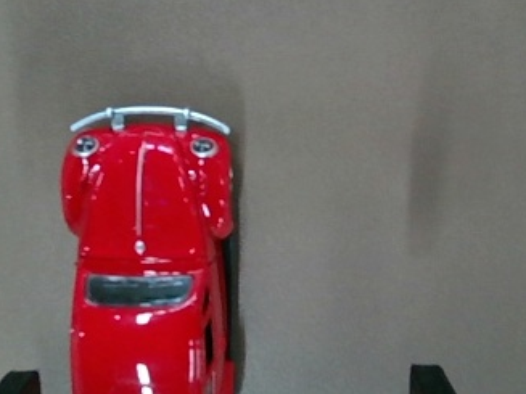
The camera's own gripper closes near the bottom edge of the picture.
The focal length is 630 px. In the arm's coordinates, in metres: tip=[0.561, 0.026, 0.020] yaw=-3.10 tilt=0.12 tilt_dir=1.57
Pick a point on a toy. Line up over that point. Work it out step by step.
Toy: pixel (143, 179)
Where the gripper would land: (232, 356)
Offset right in the picture ≈ -0.021 m
Offset up in the picture ≈ 0.053 m
Picture right, in the arm's axes = (cos(yaw), sin(yaw)) = (cos(-3.10), sin(-3.10)) = (-0.999, -0.042)
Picture up, in the arm's axes = (-sin(yaw), cos(yaw)) = (0.042, -0.999)
Move = offset right × picture right + offset up × picture up = -0.021 × (-0.999, -0.042) + 0.053 × (0.042, -0.999) = (0.023, -0.052) m
Goal = tip + move = (0.561, 0.026) + (0.023, -0.052) = (0.584, -0.026) m
Distance to move = √(0.023² + (-0.052)²) = 0.057 m
Lined up already (within 0.02 m)? 0.057 ≥ 0.02, so no
